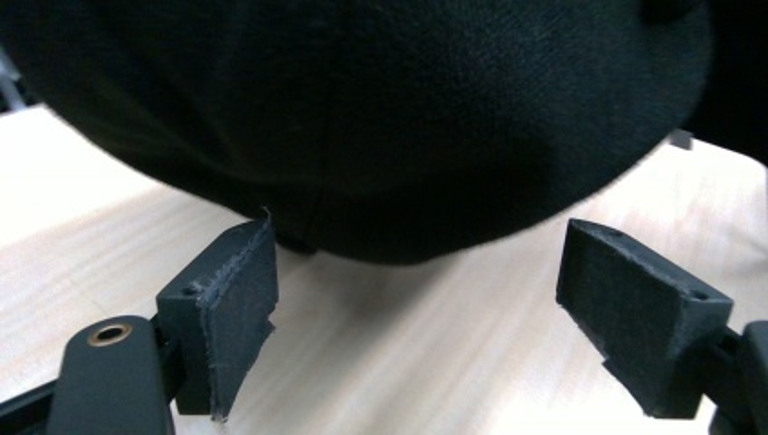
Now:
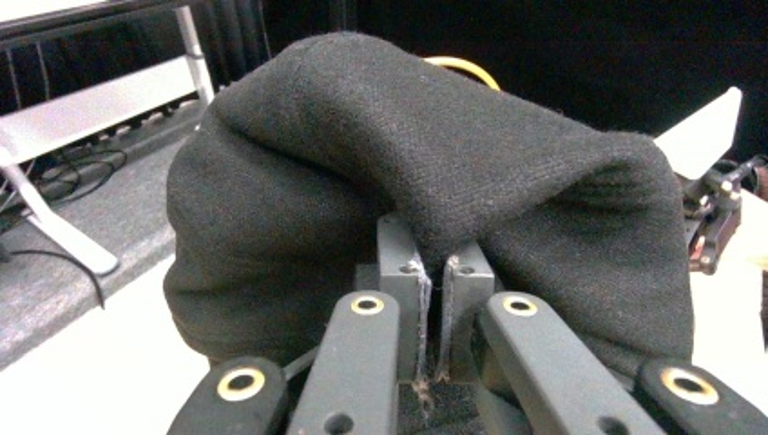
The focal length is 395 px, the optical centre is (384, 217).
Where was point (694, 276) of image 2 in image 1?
[696, 162]
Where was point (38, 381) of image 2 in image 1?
out of view
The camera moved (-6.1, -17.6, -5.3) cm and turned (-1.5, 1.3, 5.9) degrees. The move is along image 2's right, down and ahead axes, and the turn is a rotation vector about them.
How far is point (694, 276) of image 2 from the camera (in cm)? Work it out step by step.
Same point in image 1: (696, 162)
Lens distortion: small
Corrected for the turn = (696, 162) rotated by (1.5, -1.3, -5.9) degrees = (676, 121)
Disparity in y = 121 − 276 = -155 px
Pixels from centre = 121 − 217 = -96 px
Depth = (focal length × move down − pixels from centre × move ahead) / disparity = (395 × (-17.6) − (-96) × (-5.3)) / (-155) = (-6952 − 508.8) / (-155) = -7460.8 / (-155) = 48.1 cm
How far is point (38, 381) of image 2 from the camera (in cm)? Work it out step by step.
Same point in image 1: out of view, so can't triangulate
Depth by eye ≈ 36.0 cm
